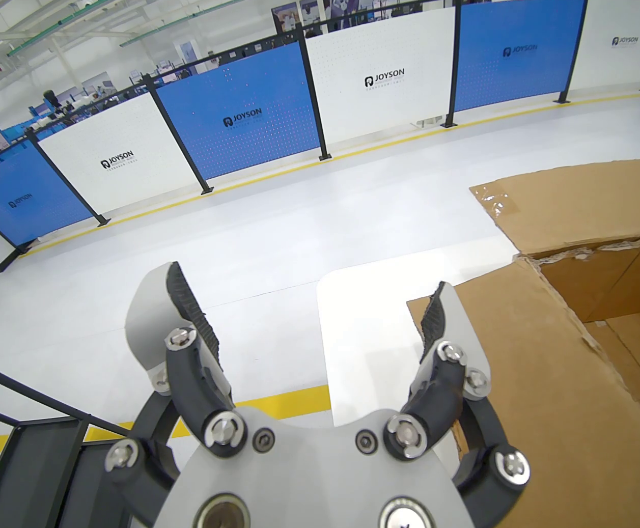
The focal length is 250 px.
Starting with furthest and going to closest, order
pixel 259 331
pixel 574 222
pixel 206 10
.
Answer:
pixel 206 10
pixel 259 331
pixel 574 222

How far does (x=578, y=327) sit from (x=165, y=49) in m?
5.992

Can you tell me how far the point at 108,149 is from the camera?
240.9 centimetres

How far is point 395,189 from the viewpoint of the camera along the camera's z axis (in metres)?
2.068

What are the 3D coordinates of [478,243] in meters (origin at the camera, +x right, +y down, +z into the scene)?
(0.312, -0.040, 0.481)

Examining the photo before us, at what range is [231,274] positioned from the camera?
1.706 m

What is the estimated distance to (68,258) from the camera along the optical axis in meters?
2.371

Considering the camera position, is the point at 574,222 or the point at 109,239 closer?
the point at 574,222

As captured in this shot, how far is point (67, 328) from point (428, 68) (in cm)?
384.7

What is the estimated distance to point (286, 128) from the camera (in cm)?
257.6

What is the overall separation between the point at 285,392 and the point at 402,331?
89.8 centimetres

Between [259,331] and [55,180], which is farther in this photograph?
[55,180]

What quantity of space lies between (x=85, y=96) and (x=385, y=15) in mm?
5155

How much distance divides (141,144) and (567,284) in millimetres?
3310

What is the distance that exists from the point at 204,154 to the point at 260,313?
2.116 metres

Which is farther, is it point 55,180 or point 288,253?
point 55,180

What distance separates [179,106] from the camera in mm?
2296

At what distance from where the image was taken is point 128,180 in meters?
2.644

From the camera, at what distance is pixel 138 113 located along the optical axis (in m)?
2.260

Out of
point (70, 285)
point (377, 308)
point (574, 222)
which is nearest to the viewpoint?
point (574, 222)

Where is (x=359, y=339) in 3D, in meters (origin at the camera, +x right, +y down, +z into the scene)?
(0.062, 0.118, 0.382)

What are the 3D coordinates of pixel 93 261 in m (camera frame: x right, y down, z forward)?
(-2.194, -0.025, 2.210)

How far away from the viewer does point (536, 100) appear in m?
2.802
